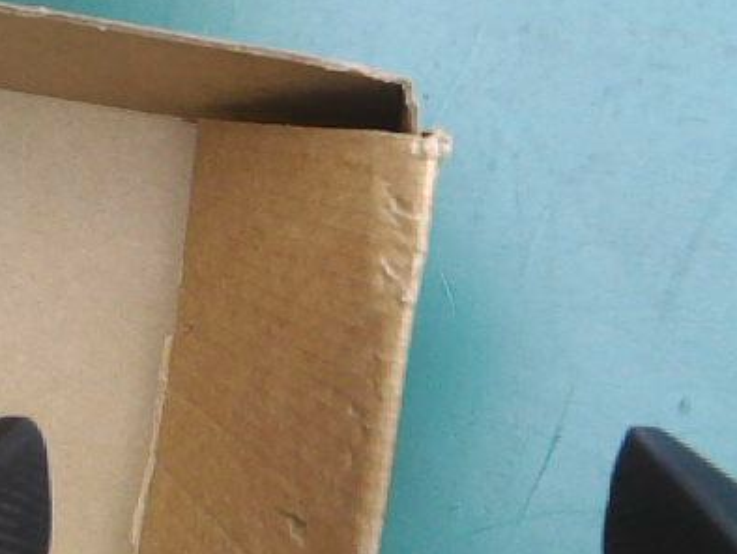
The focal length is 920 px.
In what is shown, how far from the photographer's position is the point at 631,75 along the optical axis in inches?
10.24

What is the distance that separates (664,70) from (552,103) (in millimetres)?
32

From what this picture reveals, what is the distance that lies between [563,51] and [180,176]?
11.3 centimetres

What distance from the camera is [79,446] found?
26.5 centimetres

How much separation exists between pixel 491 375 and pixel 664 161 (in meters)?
0.08

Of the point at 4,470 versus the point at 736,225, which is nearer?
the point at 4,470

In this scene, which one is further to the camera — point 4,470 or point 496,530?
point 496,530

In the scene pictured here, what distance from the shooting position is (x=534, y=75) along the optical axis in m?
0.26

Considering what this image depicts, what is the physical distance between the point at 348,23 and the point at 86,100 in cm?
7.6

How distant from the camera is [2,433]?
11.0 cm

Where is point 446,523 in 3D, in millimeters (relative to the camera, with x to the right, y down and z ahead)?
(22, 71, 272)

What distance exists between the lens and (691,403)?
0.27 metres

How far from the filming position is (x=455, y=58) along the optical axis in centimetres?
26.0

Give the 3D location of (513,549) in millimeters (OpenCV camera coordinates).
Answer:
(41, 78, 273)

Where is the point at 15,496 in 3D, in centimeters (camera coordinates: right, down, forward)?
(-4.1, 2.6, 10.8)

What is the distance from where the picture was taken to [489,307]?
0.27 meters

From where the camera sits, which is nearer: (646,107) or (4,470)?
(4,470)

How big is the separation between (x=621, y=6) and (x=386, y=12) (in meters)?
0.07

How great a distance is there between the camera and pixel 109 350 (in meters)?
0.26

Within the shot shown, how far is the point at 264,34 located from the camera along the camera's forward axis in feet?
0.85

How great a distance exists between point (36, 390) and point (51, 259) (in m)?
0.04
